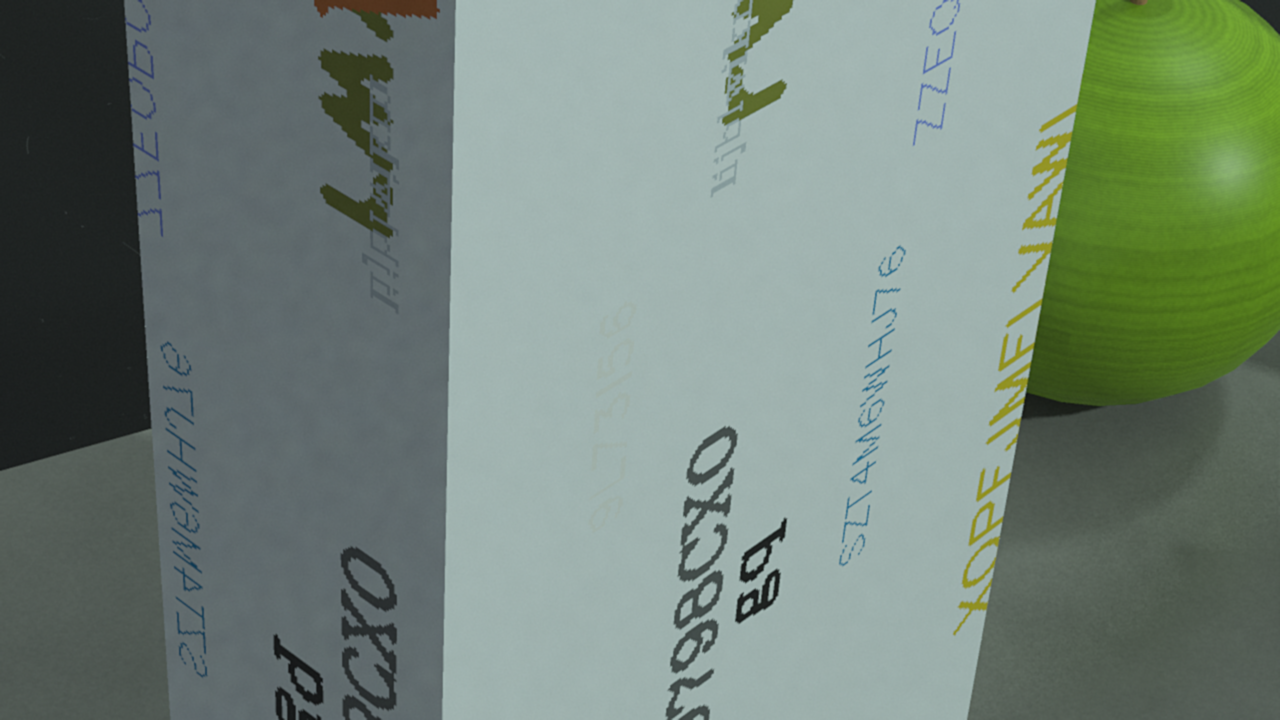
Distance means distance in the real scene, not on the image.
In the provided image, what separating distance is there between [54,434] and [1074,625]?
1094 mm

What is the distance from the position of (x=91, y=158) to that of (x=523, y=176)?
1.435 m

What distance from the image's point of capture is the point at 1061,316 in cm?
37.9

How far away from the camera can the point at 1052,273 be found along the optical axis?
0.375m

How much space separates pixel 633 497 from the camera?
0.251 meters

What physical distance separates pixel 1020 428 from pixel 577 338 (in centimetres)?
18.4

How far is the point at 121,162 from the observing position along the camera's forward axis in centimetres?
161.0

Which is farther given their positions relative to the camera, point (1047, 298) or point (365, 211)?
point (1047, 298)

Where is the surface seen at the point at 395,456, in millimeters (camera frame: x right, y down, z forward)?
(-21, 8, 231)

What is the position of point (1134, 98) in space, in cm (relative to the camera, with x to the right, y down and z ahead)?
(6.7, -3.6, 37.2)

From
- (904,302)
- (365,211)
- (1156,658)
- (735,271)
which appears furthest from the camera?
(1156,658)

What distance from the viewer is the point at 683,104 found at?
0.748 feet

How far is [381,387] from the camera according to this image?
0.228 m

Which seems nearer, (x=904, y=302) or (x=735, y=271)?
(x=735, y=271)

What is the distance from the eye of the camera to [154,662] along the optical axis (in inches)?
13.97

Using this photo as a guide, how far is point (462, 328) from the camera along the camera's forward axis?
0.219 metres

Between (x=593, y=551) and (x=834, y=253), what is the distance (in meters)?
0.037

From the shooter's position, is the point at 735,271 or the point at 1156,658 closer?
the point at 735,271

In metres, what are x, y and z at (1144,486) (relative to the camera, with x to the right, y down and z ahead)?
(0.073, 0.018, 0.396)

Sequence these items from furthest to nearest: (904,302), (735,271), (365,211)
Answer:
(904,302) → (735,271) → (365,211)

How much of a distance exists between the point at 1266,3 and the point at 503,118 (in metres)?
1.706

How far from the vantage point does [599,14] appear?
213mm
